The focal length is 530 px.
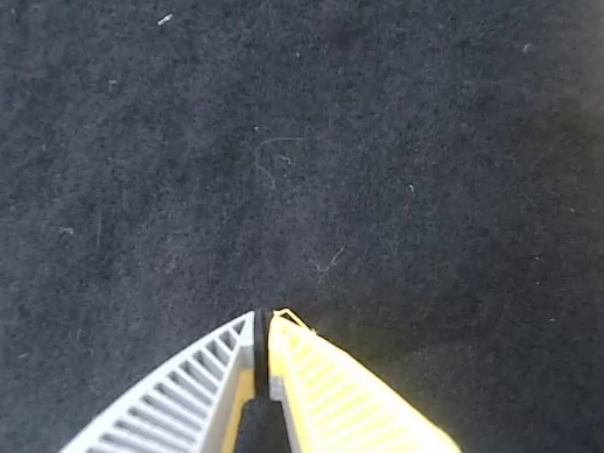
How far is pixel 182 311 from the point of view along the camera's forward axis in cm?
13.8

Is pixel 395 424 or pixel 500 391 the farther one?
pixel 500 391

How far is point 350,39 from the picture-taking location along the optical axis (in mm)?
149

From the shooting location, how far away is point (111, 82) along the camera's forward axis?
0.481ft

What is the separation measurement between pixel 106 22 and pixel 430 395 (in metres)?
0.134

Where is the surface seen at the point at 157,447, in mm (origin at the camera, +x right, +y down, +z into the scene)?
(-22, 33, 78)

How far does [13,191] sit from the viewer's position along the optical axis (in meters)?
0.142

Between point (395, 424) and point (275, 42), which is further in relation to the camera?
point (275, 42)

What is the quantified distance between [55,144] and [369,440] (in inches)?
4.47

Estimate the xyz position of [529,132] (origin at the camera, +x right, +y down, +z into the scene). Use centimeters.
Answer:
(6.2, -2.6, 14.7)

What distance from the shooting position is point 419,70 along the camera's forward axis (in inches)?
5.85

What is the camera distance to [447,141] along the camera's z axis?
146 mm

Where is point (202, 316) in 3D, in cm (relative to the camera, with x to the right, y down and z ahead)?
(-2.6, 2.4, 13.8)

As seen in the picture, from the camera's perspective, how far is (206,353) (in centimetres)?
10.3

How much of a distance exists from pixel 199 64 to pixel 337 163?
47 mm

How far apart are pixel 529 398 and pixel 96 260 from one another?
11.8 centimetres

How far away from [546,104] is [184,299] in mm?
111

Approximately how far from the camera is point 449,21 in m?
0.151

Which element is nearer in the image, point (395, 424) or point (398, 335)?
point (395, 424)

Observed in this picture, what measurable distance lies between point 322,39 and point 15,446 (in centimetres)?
13.5

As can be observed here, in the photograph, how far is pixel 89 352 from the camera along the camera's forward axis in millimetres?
136
